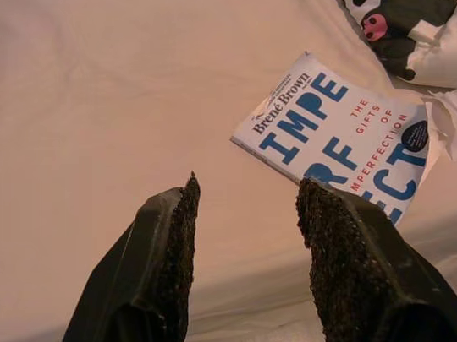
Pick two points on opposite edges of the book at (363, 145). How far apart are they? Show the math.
Actual span ≈ 19.5 cm
Opposite edges: (264, 100), (422, 172)
Span in the image = sqrt((422 - 264)^2 + (172 - 100)^2) = 174 px
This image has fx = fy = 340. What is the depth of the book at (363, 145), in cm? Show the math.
Distance from the camera = focal length * actual span / span in the image = 340 * 19.5 / 174 = 38.1 cm
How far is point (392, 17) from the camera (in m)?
0.474
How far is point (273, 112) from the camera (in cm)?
42.4
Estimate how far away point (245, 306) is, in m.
0.388
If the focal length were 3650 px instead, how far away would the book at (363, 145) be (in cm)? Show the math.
Distance from the camera = focal length * actual span / span in the image = 3650 * 19.5 / 174 = 409.1 cm
